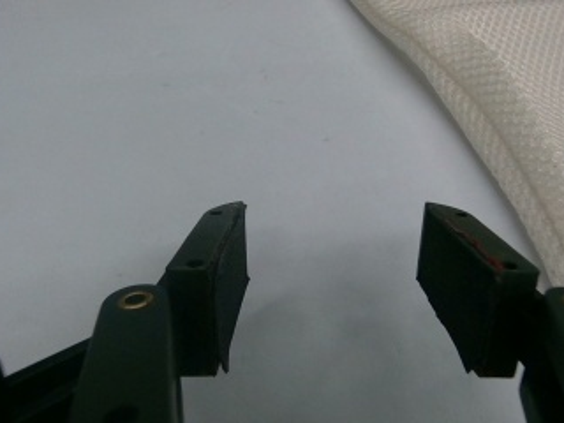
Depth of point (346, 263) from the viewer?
12.8 cm
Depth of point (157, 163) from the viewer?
15.4 cm
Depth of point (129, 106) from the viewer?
17.5 cm
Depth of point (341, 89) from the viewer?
18.5 cm
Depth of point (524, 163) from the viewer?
15.2 cm
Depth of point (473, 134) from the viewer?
16.2 cm
